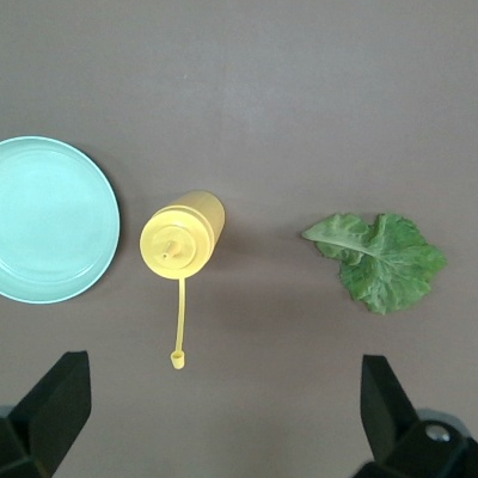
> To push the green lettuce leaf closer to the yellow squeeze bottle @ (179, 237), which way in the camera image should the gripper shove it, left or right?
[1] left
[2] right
1
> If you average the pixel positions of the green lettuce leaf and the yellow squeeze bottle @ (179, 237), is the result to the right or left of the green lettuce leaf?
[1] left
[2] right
1
